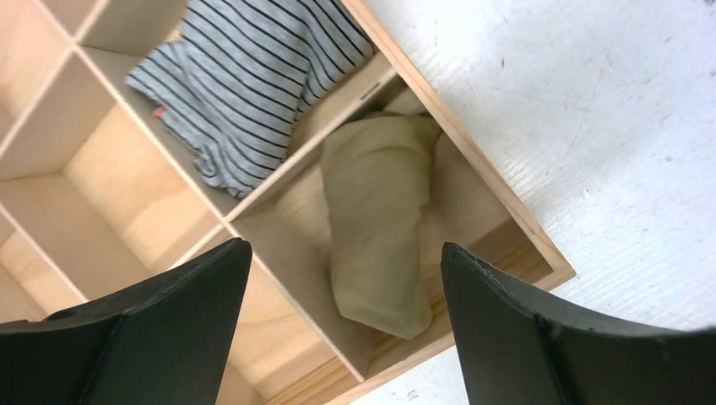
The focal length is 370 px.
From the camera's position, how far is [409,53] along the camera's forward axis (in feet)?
0.614

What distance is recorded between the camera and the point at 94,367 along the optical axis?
2.48 inches

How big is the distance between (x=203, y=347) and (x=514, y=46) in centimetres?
18.4

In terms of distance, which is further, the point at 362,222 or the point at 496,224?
the point at 496,224

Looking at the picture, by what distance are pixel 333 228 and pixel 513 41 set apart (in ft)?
0.416

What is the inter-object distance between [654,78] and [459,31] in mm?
92

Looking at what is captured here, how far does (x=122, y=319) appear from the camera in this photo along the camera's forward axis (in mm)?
70

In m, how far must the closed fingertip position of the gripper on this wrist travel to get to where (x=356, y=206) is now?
0.028

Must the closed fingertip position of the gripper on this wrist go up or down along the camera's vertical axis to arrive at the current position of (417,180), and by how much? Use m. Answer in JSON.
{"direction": "up", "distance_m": 0.029}

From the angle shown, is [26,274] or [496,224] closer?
[496,224]

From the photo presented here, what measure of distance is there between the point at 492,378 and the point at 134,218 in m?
0.245

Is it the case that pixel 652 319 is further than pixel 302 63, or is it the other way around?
pixel 652 319

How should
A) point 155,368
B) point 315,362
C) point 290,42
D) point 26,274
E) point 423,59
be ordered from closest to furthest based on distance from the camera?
point 155,368 → point 290,42 → point 423,59 → point 315,362 → point 26,274

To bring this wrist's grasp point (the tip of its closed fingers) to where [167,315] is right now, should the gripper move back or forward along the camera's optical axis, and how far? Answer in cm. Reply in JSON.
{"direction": "back", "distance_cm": 6.3}

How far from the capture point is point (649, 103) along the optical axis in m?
0.170

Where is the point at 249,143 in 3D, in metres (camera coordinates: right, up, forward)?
(-0.049, 0.030, 0.168)

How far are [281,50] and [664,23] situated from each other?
170mm

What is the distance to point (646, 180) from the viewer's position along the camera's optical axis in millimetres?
179

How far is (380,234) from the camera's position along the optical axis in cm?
17.0

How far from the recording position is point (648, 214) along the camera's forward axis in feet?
0.598

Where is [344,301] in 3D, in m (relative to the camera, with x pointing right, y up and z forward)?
(-0.006, -0.048, 0.187)

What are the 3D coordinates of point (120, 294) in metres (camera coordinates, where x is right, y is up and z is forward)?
(-0.058, -0.021, 0.089)

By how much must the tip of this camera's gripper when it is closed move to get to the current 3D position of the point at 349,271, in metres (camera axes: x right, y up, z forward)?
(0.002, -0.015, 0.034)

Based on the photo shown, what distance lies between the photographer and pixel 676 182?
176 millimetres

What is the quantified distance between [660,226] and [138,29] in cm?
28.7

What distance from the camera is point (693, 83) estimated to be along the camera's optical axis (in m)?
0.165

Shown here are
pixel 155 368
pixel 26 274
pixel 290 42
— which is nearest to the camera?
pixel 155 368
